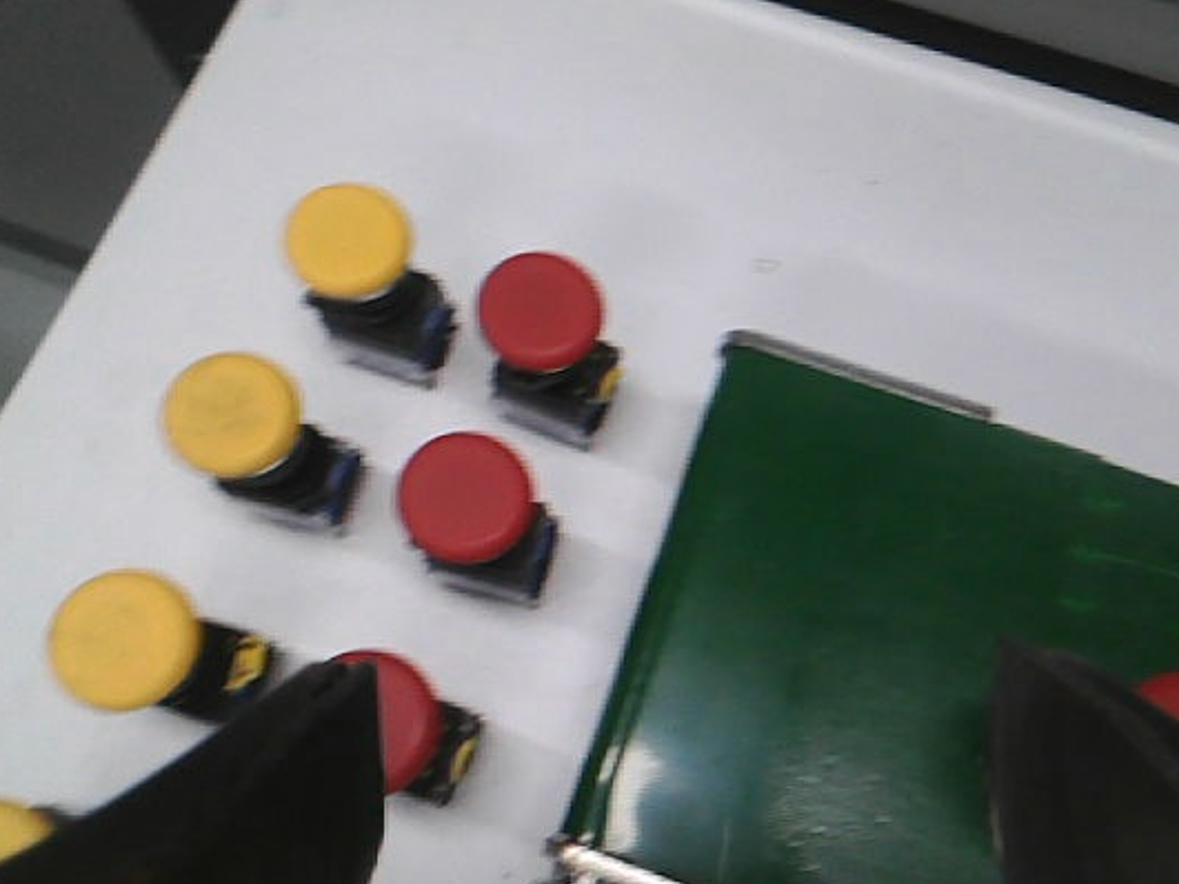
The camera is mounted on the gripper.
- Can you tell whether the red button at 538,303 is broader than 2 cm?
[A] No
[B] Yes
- B
